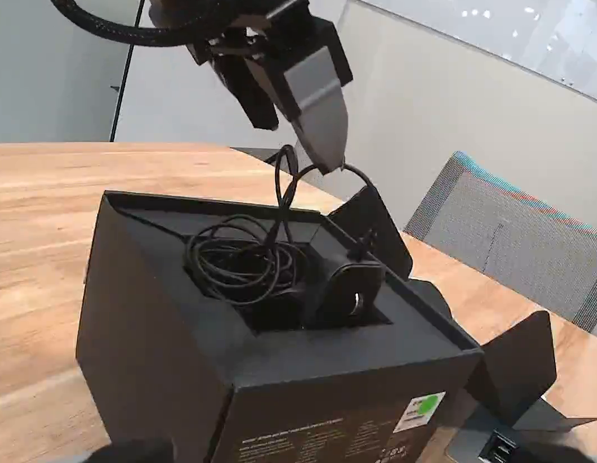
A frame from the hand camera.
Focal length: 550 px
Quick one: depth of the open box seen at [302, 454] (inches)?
approx. 13.1 in

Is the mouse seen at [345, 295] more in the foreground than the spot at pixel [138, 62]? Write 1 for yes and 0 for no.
1

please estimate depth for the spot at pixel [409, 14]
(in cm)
approx. 284.4 cm

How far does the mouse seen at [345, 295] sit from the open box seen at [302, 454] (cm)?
approx. 10.8 cm

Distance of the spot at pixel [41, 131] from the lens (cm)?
approx. 224.3 cm

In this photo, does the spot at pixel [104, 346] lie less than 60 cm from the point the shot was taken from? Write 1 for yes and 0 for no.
1

